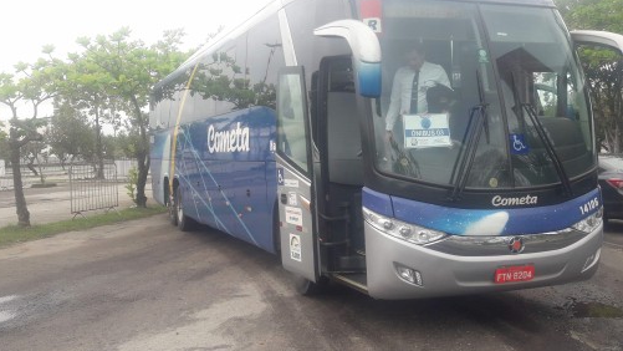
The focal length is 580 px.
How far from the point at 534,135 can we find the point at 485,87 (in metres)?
0.59

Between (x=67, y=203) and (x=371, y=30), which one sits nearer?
(x=371, y=30)

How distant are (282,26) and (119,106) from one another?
959 inches

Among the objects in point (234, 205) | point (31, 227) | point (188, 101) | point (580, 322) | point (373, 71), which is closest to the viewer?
point (373, 71)

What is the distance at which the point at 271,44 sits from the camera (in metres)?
7.51

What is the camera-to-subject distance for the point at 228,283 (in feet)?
26.1

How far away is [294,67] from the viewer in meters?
6.34

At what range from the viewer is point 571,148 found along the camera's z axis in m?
5.37

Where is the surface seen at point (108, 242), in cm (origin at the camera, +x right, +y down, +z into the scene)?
(-433, 142, 1216)

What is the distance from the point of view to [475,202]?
16.1ft

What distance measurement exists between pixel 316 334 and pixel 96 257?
20.8 feet

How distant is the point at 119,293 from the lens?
24.9 feet

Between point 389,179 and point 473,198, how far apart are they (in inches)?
27.8

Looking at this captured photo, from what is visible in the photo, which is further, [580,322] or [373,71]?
[580,322]

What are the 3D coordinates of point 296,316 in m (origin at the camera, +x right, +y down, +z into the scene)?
(-0.16, 1.51, 6.14)

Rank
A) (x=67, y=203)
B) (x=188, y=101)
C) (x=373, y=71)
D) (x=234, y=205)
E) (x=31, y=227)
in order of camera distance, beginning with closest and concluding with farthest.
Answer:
(x=373, y=71) → (x=234, y=205) → (x=188, y=101) → (x=31, y=227) → (x=67, y=203)

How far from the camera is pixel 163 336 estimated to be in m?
5.68

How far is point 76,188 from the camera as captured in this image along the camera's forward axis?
18179 mm

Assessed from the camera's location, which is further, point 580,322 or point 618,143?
point 618,143

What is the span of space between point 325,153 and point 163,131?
9.59 metres

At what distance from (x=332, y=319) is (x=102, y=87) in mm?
13084

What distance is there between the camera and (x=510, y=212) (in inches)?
194

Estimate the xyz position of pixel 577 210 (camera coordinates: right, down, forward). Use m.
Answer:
(2.36, 0.32, 5.24)
